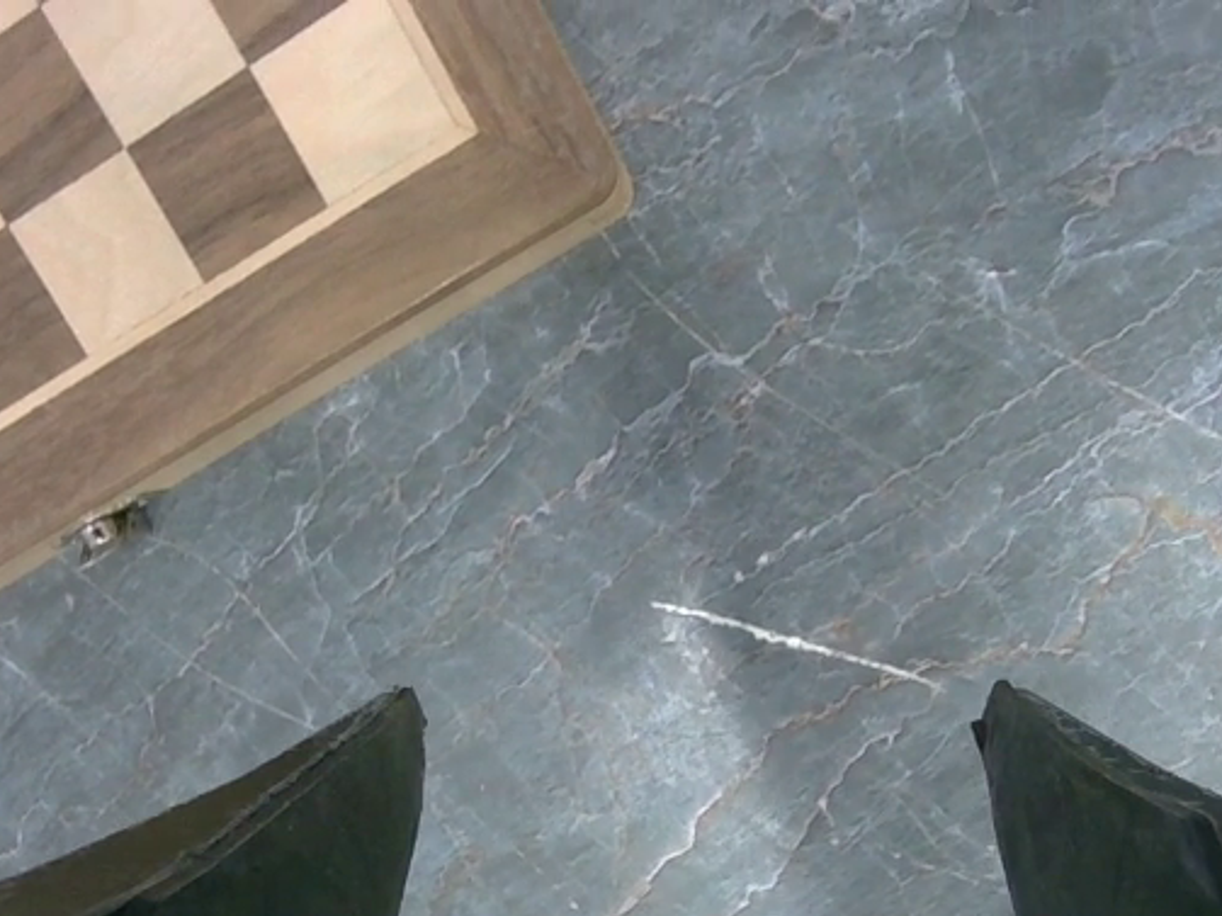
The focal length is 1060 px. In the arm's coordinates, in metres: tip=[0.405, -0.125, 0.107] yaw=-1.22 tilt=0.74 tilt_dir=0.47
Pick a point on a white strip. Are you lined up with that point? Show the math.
White strip: pixel (768, 637)
Going straight down, the gripper lands at: (753, 607)
Error right in the picture ≈ 0.004 m
Error up in the picture ≈ -0.007 m
Picture right, in the arm's axes = (cos(yaw), sin(yaw)) = (cos(-1.22), sin(-1.22)) = (0.344, -0.939)
Picture up, in the arm's axes = (-sin(yaw), cos(yaw)) = (0.939, 0.344)
Move = error right × picture right + error up × picture up = 0.004 × (0.344, -0.939) + (-0.007) × (0.939, 0.344) = (-0.005, -0.006) m
New position = tip + move = (0.405, -0.125) + (-0.005, -0.006) = (0.400, -0.131) m
Length of the move = √((-0.005)² + (-0.006)²) = 0.008 m
Lined up (within 0.02 m)? 0.008 < 0.02, so yes
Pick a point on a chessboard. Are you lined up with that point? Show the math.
Chessboard: pixel (154, 205)
Going straight down, the gripper lands at: (753, 607)
Error right in the picture ≈ -0.119 m
Error up in the picture ≈ 0.086 m
Picture right, in the arm's axes = (cos(yaw), sin(yaw)) = (cos(-1.22), sin(-1.22)) = (0.344, -0.939)
Picture up, in the arm's axes = (-sin(yaw), cos(yaw)) = (0.939, 0.344)
Move = error right × picture right + error up × picture up = -0.119 × (0.344, -0.939) + 0.086 × (0.939, 0.344) = (0.040, 0.141) m
New position = tip + move = (0.405, -0.125) + (0.040, 0.141) = (0.445, 0.016) m
Length of the move = √(0.040² + 0.141²) = 0.147 m
Lined up (within 0.02 m)? 0.147 ≥ 0.02, so no
